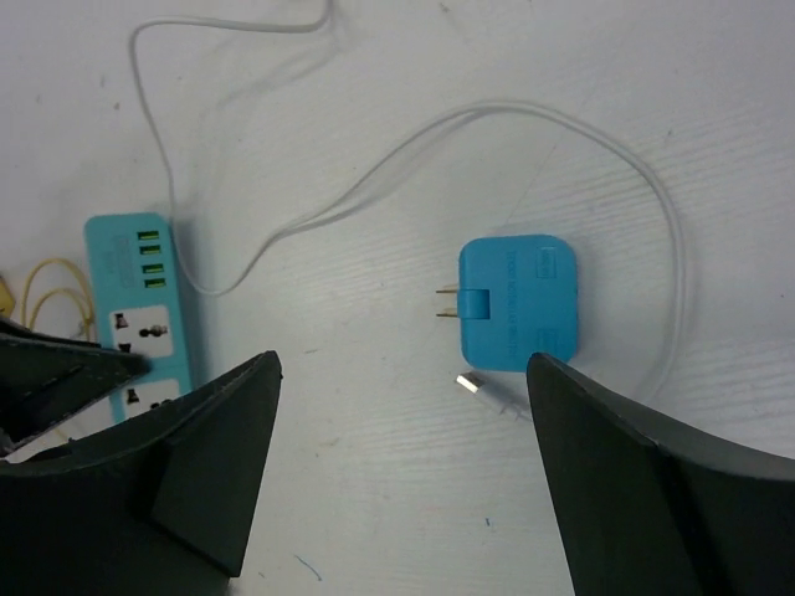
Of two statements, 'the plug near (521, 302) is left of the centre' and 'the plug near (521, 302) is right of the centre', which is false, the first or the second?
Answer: the first
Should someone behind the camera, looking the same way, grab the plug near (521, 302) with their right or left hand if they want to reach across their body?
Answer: left
